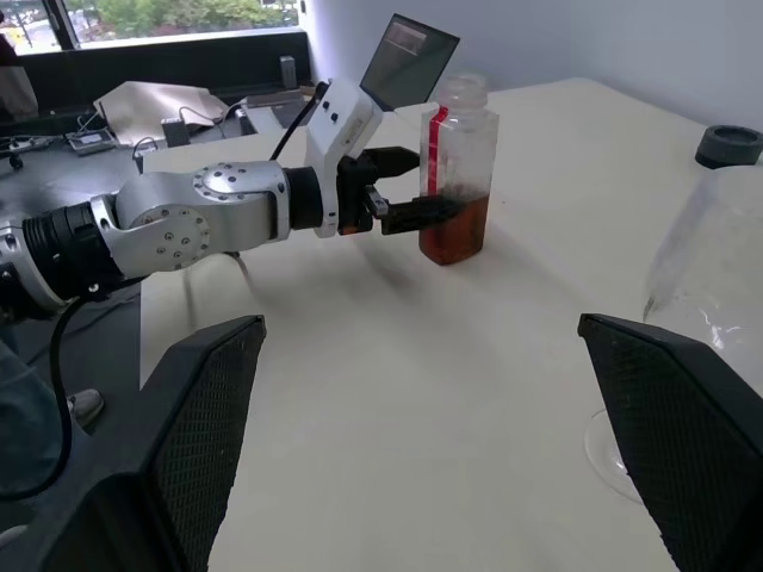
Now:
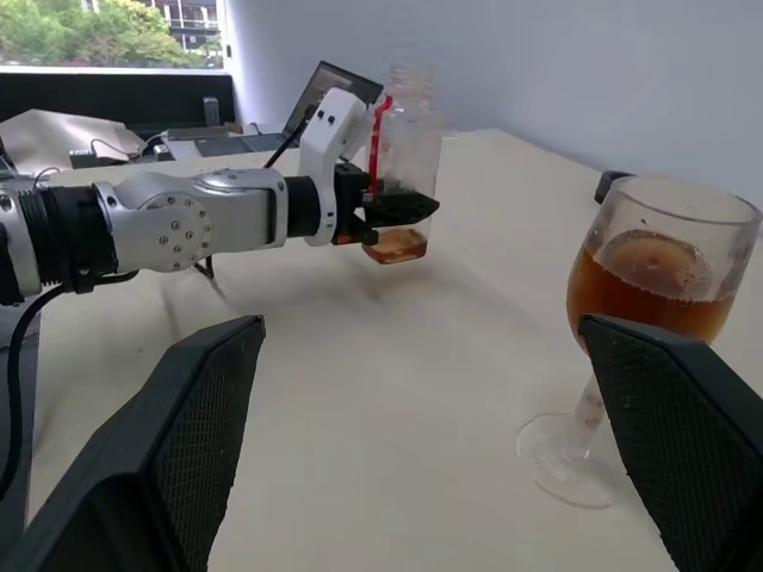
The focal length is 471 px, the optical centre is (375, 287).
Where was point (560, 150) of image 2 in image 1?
[658, 100]
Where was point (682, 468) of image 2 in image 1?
on the gripper
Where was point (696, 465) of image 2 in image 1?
on the gripper
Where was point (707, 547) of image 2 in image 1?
on the gripper
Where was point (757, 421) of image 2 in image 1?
on the gripper
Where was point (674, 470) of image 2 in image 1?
on the gripper
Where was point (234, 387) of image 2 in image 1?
on the gripper
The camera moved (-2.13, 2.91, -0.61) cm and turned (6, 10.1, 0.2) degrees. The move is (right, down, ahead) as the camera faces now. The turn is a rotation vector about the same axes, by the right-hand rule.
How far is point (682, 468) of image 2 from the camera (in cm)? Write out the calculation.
In image 1: it moves with the camera, so can't triangulate
Depth ≈ 7.0 cm
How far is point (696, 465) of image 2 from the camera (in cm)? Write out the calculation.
In image 1: it moves with the camera, so can't triangulate
Depth ≈ 6.7 cm
